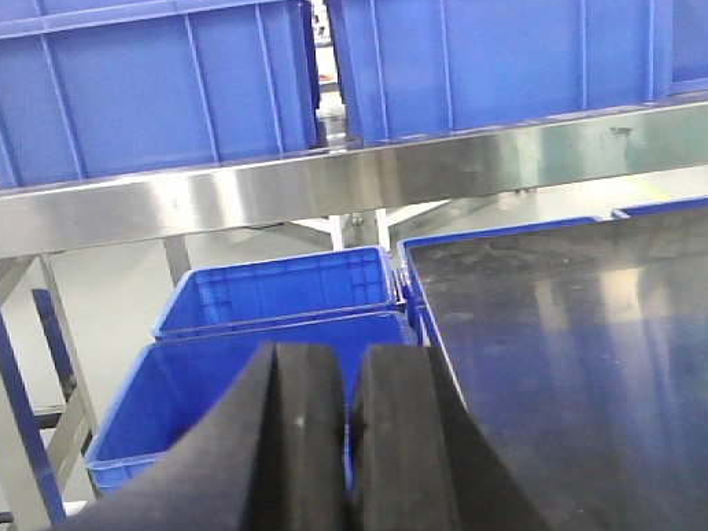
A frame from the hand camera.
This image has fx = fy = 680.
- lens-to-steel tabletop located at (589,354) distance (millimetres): 441
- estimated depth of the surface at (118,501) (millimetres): 73
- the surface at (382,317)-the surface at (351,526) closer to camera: surface at (351,526)
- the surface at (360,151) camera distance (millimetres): 624
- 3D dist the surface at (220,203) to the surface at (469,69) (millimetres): 277
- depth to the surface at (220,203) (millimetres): 630
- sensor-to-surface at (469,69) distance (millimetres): 665
